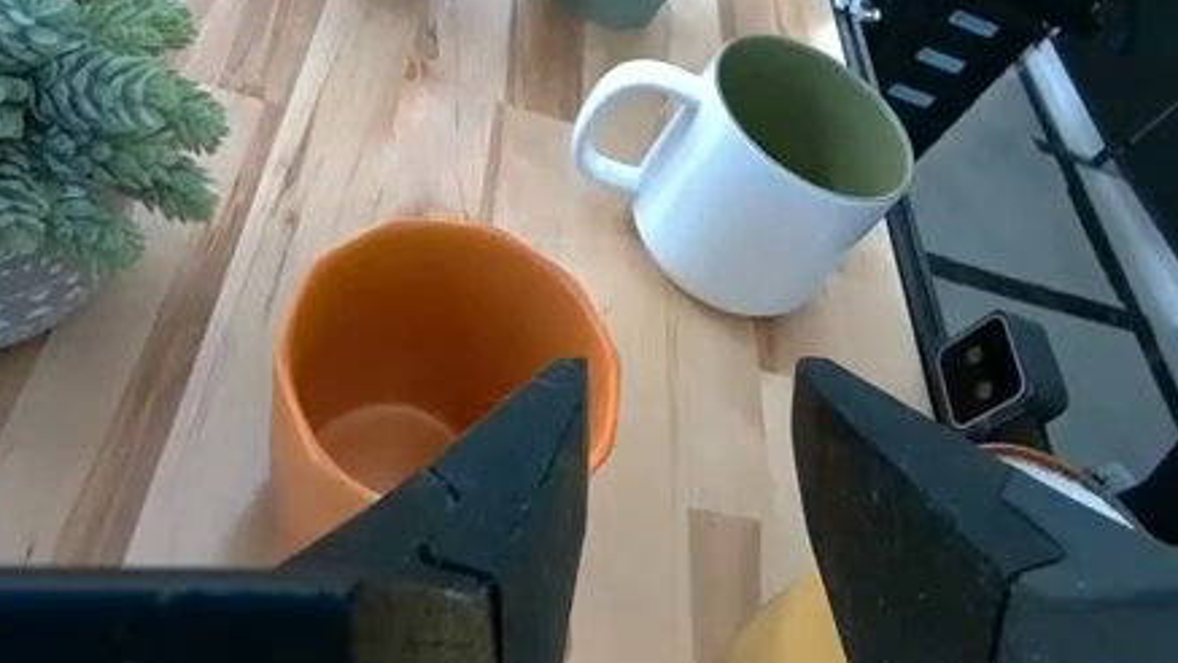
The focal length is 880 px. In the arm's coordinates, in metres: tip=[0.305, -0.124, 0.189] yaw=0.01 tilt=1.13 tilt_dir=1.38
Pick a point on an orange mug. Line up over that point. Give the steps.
Orange mug: pixel (435, 381)
Spot straight below the gripper: below the image
Gap right in the image: about -0.009 m
Gap up in the image: about 0.104 m
Image right, in the arm's axes = (cos(yaw), sin(yaw)) = (cos(0.01), sin(0.01)) = (1.000, 0.010)
Image up, in the arm's axes = (-sin(yaw), cos(yaw)) = (-0.010, 1.000)
Move = gap right * image right + gap up * image up = -0.009 * (1.000, 0.010) + 0.104 * (-0.010, 1.000) = (-0.010, 0.104) m
Target = tip + move = (0.305, -0.124) + (-0.010, 0.104) = (0.295, -0.020) m
Distance to move = sqrt((-0.010)^2 + 0.104^2) = 0.104 m
Lined up before moving (within 0.02 m)? 0.104 >= 0.02, so no
